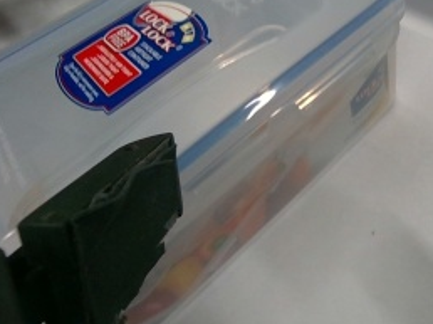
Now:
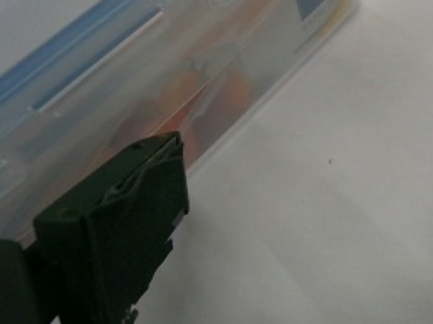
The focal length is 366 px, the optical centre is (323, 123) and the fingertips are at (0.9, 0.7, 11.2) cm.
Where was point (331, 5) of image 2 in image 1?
[374, 104]
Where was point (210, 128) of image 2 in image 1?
[277, 202]
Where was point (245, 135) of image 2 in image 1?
[301, 206]
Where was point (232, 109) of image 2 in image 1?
[294, 186]
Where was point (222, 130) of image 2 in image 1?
[282, 202]
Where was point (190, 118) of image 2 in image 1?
[265, 194]
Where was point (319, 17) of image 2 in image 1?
[365, 113]
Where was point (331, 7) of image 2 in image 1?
[374, 105]
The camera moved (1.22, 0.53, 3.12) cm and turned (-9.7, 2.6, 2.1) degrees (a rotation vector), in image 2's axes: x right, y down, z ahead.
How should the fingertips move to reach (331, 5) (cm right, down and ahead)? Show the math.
In image 1: (374, 104)
Lens distortion: small
Without the rotation = (374, 104) rotated by (9.7, -2.6, -2.1) degrees = (356, 39)
Shift in y = 39 - 5 = 34 px
Pixels from centre = 39 - 123 = -84 px
Depth = (focal length * move down - pixels from centre * move ahead) / shift = (366 * 0.53 - (-84) * 3.12) / 34 = (193.98 - (-262.08)) / 34 = 456.06 / 34 = 13.4 cm
Right of the camera = (x - centre x) * depth / focal length = (331 - 323) * 13.4 / 366 = 0.3 cm
Down from the camera = (y - centre y) * depth / focal length = (5 - 123) * 13.4 / 366 = -4.3 cm
Offset = (right, down, depth) - fingertips = (0.3, -4.3, 13.4) - (0.9, 0.7, 11.2) = (-0.6, -5.0, 2.2) cm
Is that point where the fingertips would close? no
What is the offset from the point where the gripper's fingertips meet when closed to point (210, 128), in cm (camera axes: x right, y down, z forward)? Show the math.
In image 1: (277, 202)
Lens distortion: small
Without the rotation = (277, 202) rotated by (9.7, -2.6, -2.1) degrees = (263, 141)
Shift in x = 263 - 210 = 53 px
Pixels from centre = 263 - 323 = -60 px
Depth = (focal length * move right - pixels from centre * move ahead) / shift = (366 * 1.22 - (-60) * 3.12) / 53 = (446.52 - (-187.2)) / 53 = 633.72 / 53 = 12.0 cm
Right of the camera = (x - centre x) * depth / focal length = (210 - 323) * 12.0 / 366 = -3.7 cm
Down from the camera = (y - centre y) * depth / focal length = (128 - 123) * 12.0 / 366 = 0.2 cm
Offset = (right, down, depth) - fingertips = (-3.7, 0.2, 12.0) - (0.9, 0.7, 11.2) = (-4.6, -0.5, 0.8) cm
Is that point where the fingertips would close? maybe
